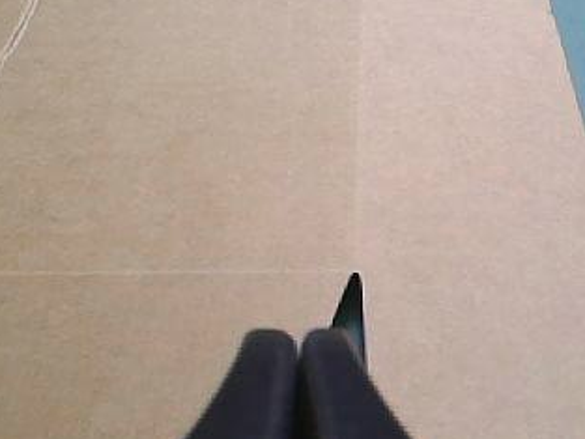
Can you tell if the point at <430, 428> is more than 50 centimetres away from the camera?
Nope
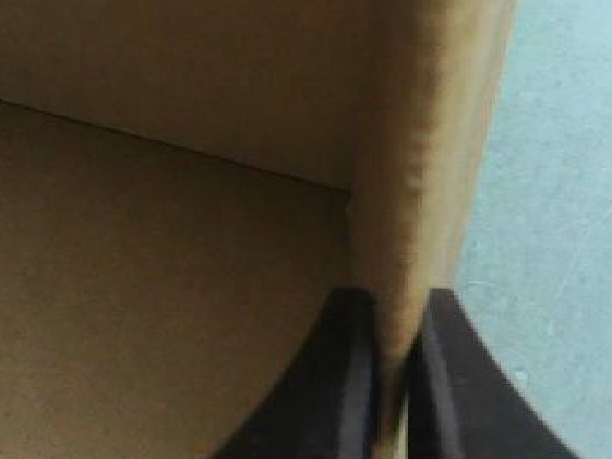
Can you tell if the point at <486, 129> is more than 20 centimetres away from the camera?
Yep
